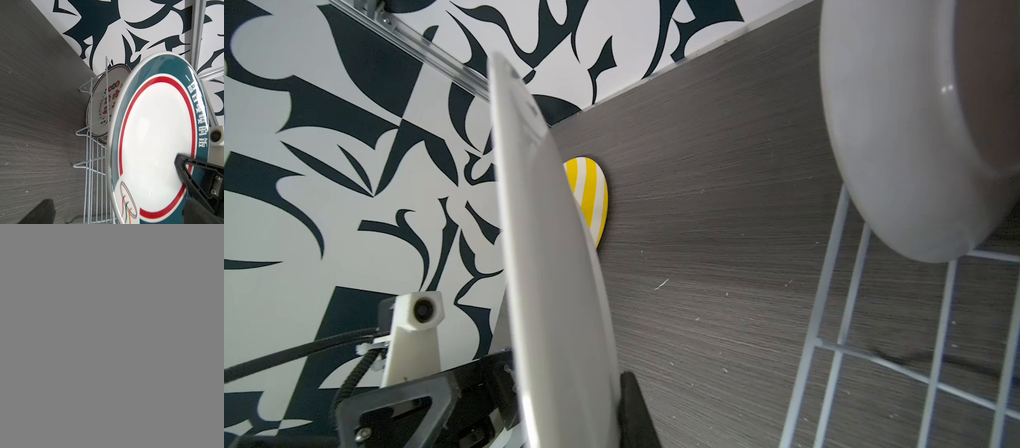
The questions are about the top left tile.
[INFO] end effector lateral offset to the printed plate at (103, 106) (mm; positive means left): +36
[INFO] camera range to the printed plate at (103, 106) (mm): 430
